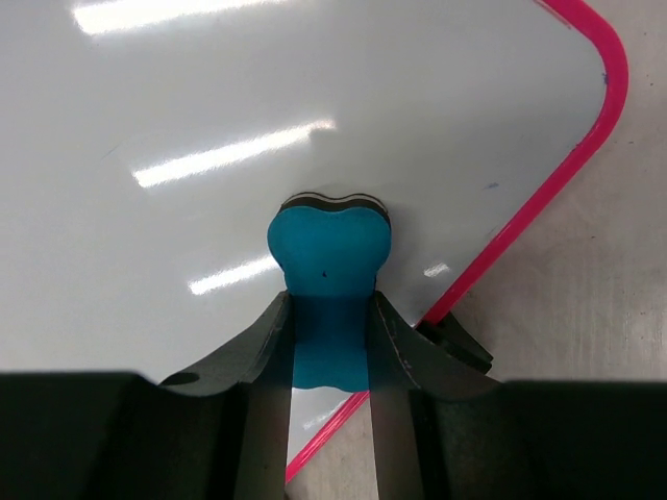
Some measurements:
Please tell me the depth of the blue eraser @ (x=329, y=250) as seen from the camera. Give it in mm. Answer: 132 mm
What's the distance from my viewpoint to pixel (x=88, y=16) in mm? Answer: 126 mm
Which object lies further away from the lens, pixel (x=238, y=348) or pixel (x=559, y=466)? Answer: pixel (x=238, y=348)
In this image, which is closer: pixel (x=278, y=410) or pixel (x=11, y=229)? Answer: pixel (x=278, y=410)
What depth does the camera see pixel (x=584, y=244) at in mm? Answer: 151 mm
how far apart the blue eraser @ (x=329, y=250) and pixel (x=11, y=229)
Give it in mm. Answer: 126 mm
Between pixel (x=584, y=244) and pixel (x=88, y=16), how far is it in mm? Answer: 186 mm
